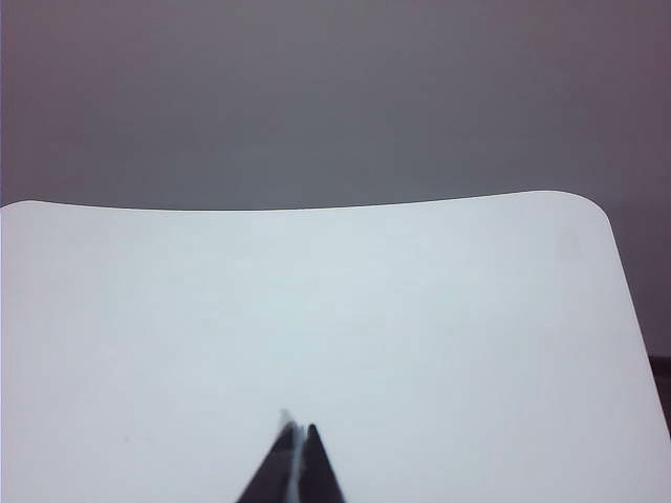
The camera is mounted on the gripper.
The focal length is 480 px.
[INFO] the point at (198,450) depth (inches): 12
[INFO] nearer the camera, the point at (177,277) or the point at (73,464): point at (73,464)
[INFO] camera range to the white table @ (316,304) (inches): 16
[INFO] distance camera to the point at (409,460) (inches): 11
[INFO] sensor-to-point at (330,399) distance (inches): 13
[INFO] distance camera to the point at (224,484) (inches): 12
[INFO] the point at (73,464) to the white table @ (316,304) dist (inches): 8
